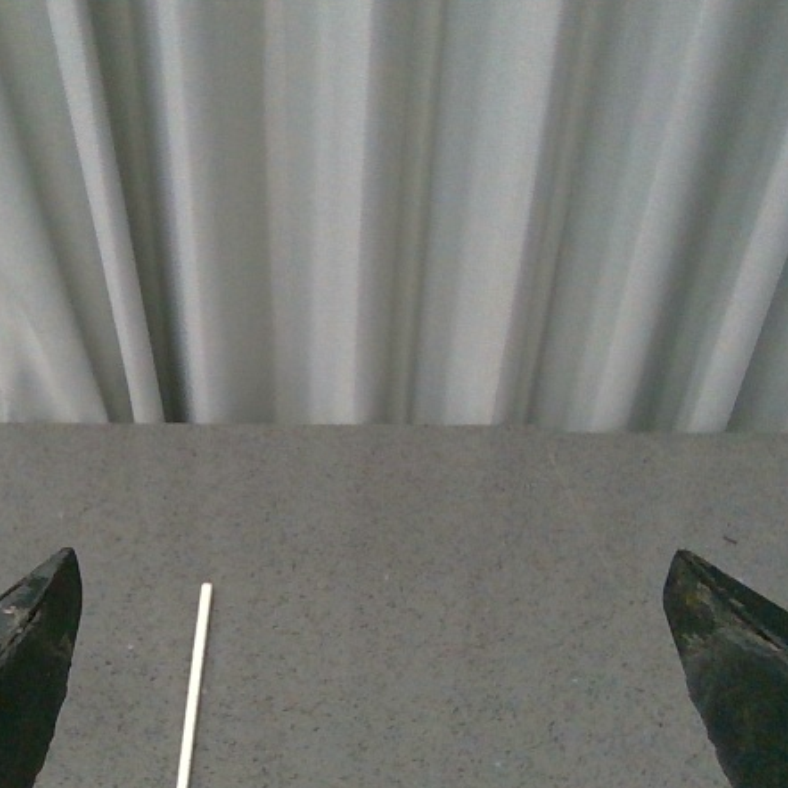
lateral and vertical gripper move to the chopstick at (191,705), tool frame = Left by 7.1 cm, down by 28.1 cm.
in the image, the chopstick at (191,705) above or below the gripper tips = Below.
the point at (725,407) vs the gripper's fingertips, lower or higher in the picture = Higher.
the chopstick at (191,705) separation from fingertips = 34.7 cm.
